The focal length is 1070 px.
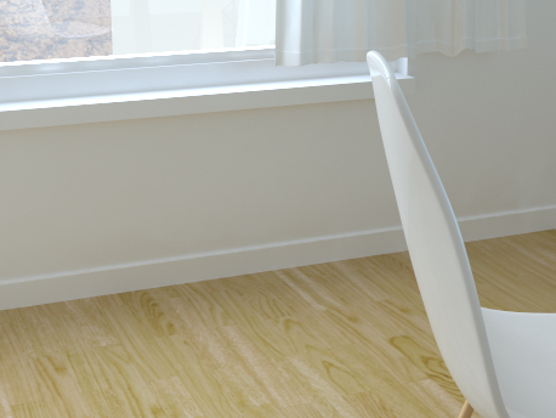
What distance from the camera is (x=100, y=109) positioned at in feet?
9.08

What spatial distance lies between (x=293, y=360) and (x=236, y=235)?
596mm

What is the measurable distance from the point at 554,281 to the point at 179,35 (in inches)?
49.6

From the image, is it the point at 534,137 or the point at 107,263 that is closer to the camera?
the point at 107,263

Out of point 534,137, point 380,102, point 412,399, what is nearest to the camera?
point 380,102

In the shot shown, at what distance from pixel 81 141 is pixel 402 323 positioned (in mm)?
960

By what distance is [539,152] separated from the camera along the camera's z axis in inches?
134

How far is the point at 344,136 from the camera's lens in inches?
123

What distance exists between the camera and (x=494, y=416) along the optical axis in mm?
1239

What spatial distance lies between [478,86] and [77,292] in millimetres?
1339

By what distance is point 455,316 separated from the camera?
125 cm

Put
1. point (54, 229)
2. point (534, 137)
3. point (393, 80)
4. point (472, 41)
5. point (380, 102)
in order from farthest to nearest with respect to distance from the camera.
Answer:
point (534, 137)
point (472, 41)
point (54, 229)
point (380, 102)
point (393, 80)

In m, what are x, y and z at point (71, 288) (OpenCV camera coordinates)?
(-0.56, 0.21, 2.92)

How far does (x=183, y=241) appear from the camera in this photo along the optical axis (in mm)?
3016

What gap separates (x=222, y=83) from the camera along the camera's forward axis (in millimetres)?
2993

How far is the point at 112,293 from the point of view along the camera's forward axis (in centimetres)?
297

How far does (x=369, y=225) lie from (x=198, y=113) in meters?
0.66

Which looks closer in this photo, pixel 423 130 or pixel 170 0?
pixel 170 0

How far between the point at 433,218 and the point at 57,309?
1.83m

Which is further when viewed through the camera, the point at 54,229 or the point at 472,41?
the point at 472,41

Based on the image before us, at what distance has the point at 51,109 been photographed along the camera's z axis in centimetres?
272

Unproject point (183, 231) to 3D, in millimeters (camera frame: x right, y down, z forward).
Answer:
(-263, 62, 3009)

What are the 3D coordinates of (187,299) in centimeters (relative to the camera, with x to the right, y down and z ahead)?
(-25, 24, 293)
